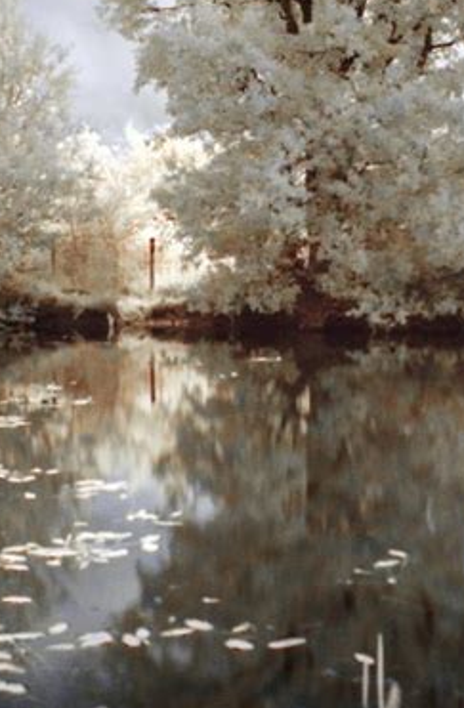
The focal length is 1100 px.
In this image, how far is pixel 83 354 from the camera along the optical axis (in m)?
21.3

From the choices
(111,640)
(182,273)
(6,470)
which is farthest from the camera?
(182,273)

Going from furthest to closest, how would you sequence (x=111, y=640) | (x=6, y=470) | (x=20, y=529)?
(x=6, y=470) → (x=20, y=529) → (x=111, y=640)

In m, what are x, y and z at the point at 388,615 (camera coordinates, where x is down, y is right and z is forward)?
(1.36, 0.82, 5.78)

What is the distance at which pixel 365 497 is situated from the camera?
8482mm

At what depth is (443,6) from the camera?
69.8 feet

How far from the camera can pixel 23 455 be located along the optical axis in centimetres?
1032

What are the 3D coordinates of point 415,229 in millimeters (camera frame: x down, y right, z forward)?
(-2433, 3590, 21326)

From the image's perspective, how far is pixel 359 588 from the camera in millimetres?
6241

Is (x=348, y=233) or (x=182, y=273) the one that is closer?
(x=348, y=233)

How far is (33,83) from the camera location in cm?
2689

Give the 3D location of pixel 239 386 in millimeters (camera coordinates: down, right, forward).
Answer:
(445, 108, 15297)

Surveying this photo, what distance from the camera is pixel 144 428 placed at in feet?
39.2

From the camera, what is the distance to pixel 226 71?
20738mm

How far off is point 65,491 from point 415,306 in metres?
15.1

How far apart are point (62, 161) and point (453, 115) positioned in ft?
31.4

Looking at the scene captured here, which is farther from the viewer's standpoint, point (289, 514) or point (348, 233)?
point (348, 233)

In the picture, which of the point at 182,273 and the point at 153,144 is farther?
the point at 182,273

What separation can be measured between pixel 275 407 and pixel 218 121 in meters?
9.62

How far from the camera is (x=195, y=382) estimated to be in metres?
16.0

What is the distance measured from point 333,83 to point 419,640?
55.4ft

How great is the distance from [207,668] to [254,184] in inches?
635

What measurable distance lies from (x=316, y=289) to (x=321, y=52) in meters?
4.88
